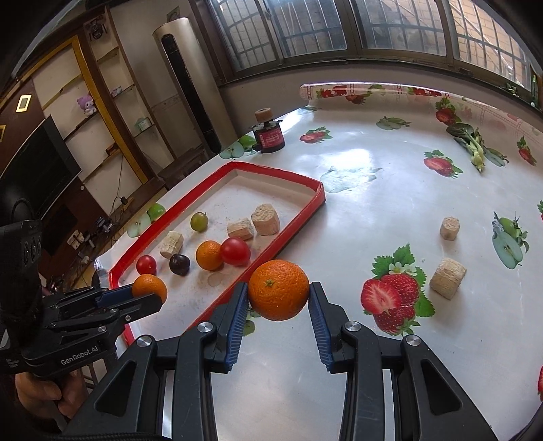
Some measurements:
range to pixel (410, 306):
151 millimeters
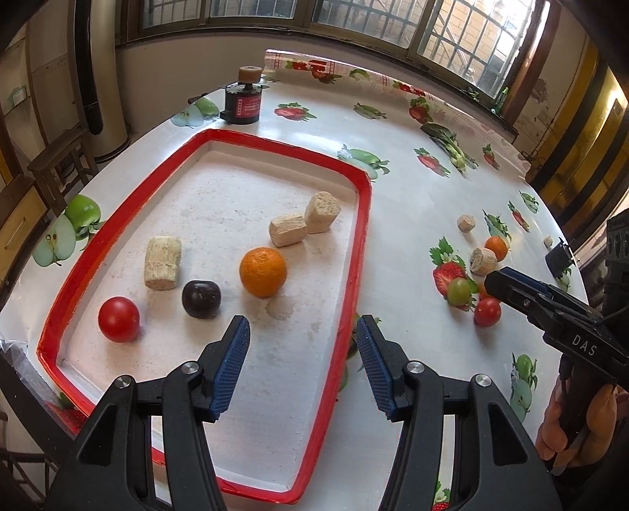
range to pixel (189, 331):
151 millimeters
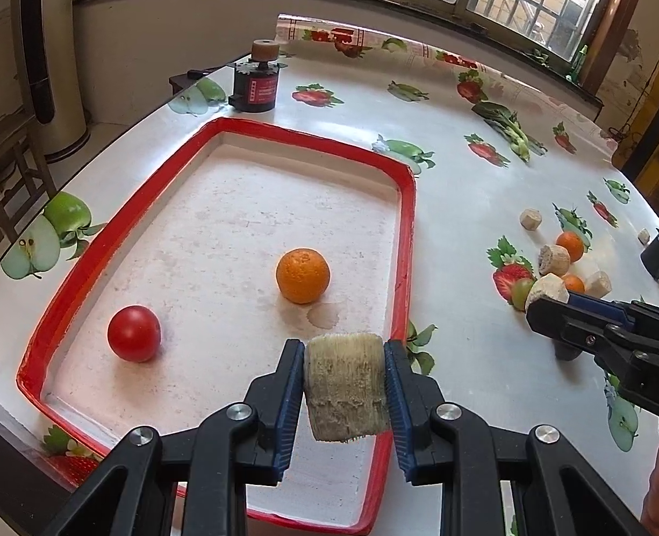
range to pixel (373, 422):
103 millimeters
